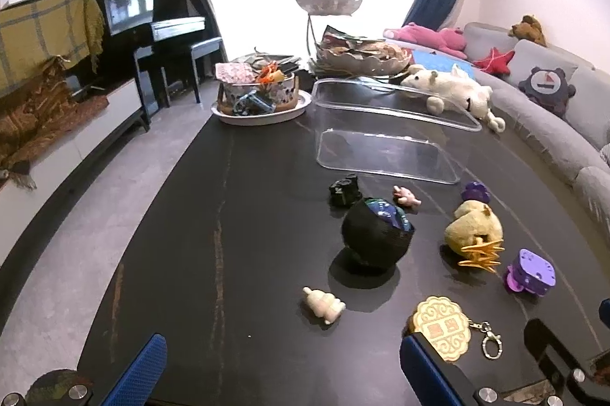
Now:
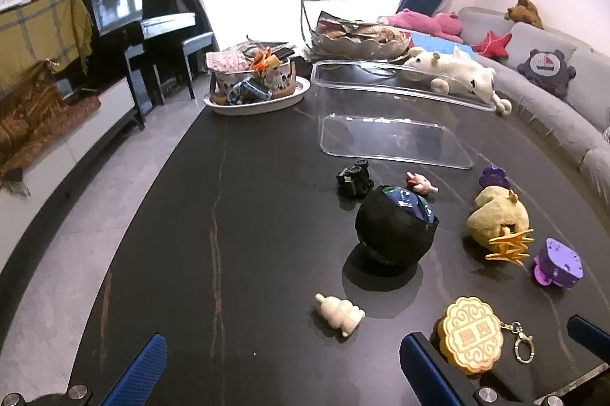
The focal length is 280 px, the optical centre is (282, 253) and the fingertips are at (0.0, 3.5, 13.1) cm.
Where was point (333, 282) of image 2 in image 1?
[320, 279]
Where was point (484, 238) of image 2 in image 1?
[458, 246]
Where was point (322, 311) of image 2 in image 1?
[308, 302]
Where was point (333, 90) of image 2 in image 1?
[331, 109]
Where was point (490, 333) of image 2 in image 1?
[457, 328]
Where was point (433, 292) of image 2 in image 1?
[408, 291]
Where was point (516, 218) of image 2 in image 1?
[488, 230]
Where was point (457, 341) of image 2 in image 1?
[425, 333]
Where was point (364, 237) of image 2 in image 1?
[347, 241]
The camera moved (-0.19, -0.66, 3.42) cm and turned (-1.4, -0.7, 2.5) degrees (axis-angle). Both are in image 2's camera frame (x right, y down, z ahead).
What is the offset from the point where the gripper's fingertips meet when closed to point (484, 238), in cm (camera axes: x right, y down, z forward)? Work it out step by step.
Same point in image 1: (458, 246)
Lens distortion: too large to triangulate
Estimated depth ≈ 19.9 cm
Right of the camera ≈ 17.9 cm
Down from the camera ≈ -1.3 cm
From the fingertips = (right, down, depth) − fingertips = (17.9, -1.3, 19.9) − (0.0, 3.5, 13.1) = (17.9, -4.8, 6.8) cm
Between the fingers? no
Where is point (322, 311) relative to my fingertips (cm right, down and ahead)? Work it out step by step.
Same point in image 1: (308, 302)
Lens distortion: small
Without the rotation = (308, 302) rotated by (1.4, 0.7, -2.5) degrees = (313, 294)
Disparity in y = 294 − 311 = -17 px
Pixels from centre = 294 − 253 = 41 px
Depth = (focal length × move down − pixels from centre × move ahead) / disparity = (280 × (-0.66) − 41 × 3.42) / (-17) = (-184.8 − 140.22) / (-17) = -325.02 / (-17) = 19.1 cm
Right of the camera ≈ 2.8 cm
Down from the camera ≈ 4.1 cm
From the fingertips = (right, down, depth) − fingertips = (2.8, 4.1, 19.1) − (0.0, 3.5, 13.1) = (2.8, 0.6, 6.0) cm
Between the fingers? no
